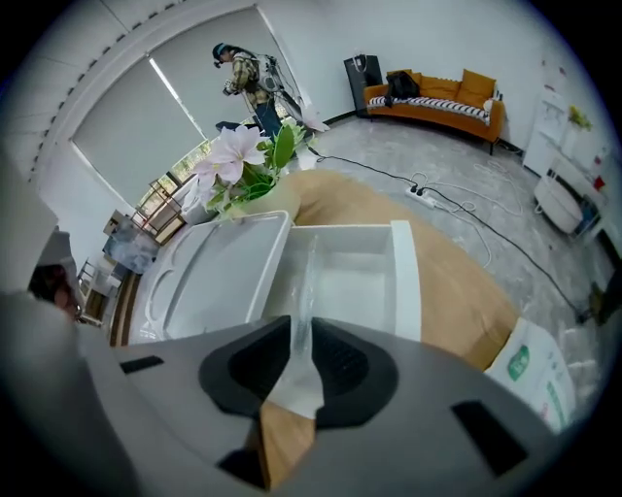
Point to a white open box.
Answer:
[405, 282]

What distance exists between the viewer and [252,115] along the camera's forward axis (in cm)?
187.0

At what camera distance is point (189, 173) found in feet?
6.457

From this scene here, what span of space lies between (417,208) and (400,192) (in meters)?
0.167

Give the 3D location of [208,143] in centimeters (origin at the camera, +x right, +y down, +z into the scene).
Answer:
(-159.8, -169.1, 183.2)

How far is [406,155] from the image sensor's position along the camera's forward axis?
3.371 feet

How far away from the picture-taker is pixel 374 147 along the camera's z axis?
4.198 ft

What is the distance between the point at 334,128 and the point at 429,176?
198.0cm

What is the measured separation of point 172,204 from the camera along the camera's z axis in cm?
191.4

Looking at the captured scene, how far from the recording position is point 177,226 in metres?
2.000

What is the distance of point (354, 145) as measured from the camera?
1.439 meters

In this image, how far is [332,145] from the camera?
162.7cm

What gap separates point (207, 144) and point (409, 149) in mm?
2803

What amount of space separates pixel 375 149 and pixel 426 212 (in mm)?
973

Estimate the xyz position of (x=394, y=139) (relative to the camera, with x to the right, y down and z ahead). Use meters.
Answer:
(0.963, -1.183, 1.259)
